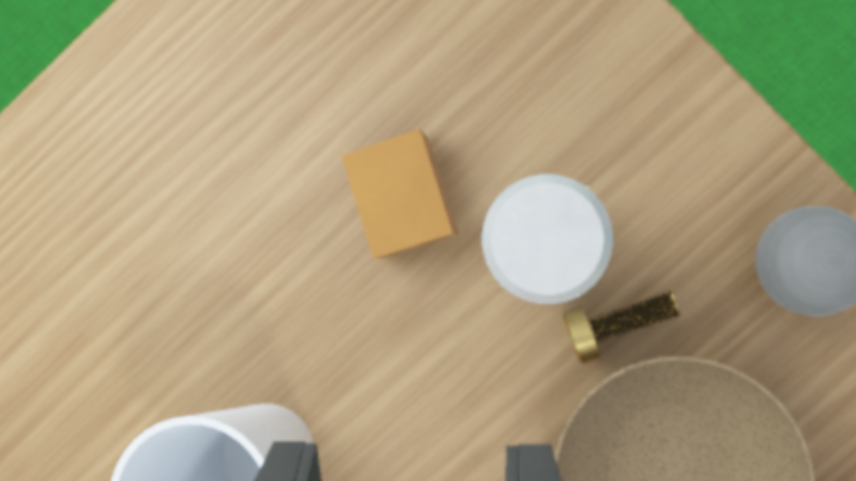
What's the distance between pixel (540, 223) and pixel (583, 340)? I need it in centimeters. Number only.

12.1

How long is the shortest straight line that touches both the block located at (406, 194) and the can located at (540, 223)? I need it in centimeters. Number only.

2.5

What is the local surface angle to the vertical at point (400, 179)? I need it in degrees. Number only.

90

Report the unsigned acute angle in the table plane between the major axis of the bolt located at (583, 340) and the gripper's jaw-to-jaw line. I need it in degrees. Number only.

20

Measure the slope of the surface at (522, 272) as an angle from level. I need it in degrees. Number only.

0

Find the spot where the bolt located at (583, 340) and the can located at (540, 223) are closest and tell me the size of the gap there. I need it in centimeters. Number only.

1.2

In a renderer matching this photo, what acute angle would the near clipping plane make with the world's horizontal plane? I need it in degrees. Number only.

9

